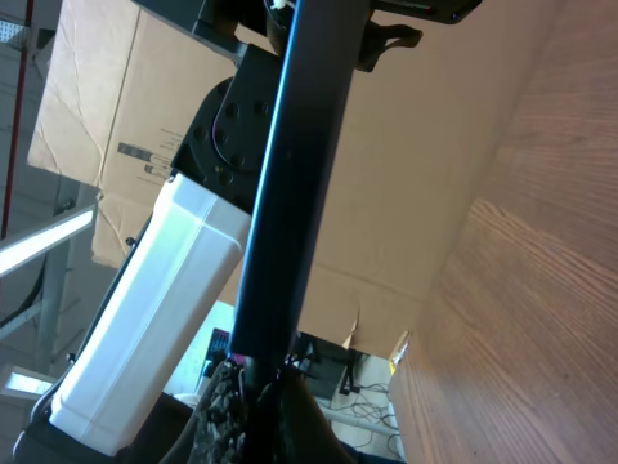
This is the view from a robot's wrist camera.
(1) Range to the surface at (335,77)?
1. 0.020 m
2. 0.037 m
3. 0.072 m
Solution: 3. 0.072 m
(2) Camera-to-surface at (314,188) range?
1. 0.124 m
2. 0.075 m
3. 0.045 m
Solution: 2. 0.075 m
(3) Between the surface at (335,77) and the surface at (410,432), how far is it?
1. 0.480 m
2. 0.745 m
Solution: 2. 0.745 m
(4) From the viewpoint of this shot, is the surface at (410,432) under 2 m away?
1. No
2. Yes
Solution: 2. Yes
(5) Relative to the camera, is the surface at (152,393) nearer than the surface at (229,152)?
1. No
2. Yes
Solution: 1. No
